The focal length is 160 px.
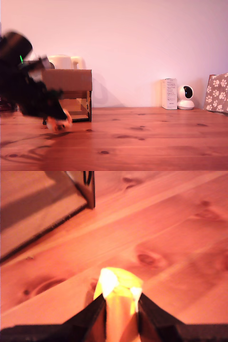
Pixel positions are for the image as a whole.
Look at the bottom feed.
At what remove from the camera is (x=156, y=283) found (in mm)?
180

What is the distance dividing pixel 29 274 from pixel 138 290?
0.125 m

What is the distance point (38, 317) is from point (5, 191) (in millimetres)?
138

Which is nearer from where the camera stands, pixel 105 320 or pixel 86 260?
pixel 105 320

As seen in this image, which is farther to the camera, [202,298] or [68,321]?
[202,298]

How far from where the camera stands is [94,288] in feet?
0.557

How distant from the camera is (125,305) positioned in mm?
97

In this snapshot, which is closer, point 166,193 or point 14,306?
point 14,306

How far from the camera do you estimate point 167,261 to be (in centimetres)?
19.5

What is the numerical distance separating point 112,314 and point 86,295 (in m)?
0.074

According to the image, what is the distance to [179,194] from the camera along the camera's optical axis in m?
0.262

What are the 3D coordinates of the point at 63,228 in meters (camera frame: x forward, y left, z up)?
(0.206, 0.066, 0.037)

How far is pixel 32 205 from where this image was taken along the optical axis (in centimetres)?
18.9

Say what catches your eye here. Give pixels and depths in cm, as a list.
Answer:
- tower (39, 203): 19.2 cm
- footbag (119, 286): 10.4 cm

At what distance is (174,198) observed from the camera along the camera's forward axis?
0.255 metres

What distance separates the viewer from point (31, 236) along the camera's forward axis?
186mm

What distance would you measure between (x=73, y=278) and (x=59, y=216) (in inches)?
3.26

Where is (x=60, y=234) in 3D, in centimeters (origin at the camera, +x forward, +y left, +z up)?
(20.1, 6.7, 3.0)
